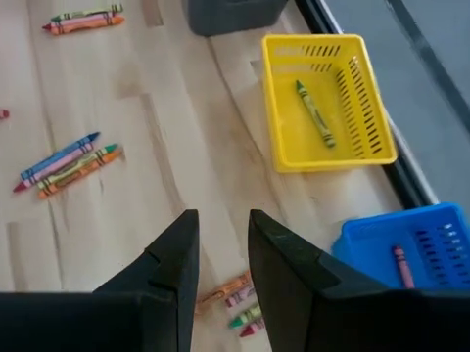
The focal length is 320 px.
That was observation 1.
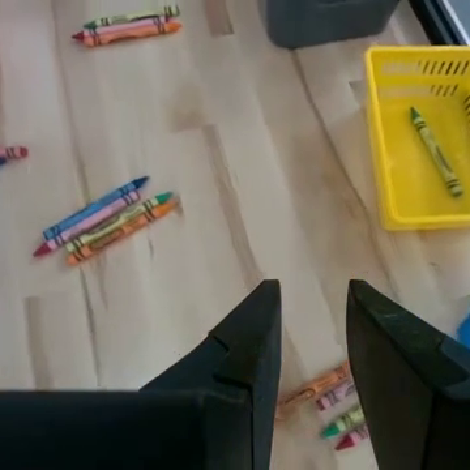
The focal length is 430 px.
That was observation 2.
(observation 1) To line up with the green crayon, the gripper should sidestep right.
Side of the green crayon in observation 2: right.
